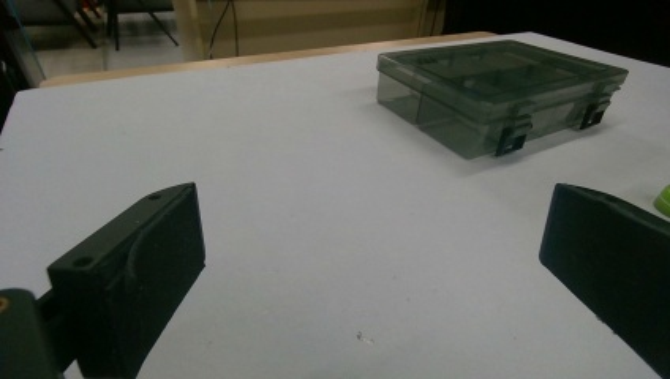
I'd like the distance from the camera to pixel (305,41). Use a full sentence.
Measured from the camera, pixel (305,41) is 165.1 cm away.

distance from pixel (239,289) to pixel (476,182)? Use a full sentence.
Between pixel (239,289) and pixel (476,182), the distance is 17.8 cm.

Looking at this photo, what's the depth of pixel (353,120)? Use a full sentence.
From where the picture was taken, pixel (353,120) is about 31.8 cm away.

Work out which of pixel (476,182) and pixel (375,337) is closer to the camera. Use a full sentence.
In this photo, of pixel (476,182) and pixel (375,337), the one closer to the camera is pixel (375,337).

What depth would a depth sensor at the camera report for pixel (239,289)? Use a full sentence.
Pixel (239,289) sits 16.4 cm from the camera.

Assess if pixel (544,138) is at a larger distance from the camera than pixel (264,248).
yes

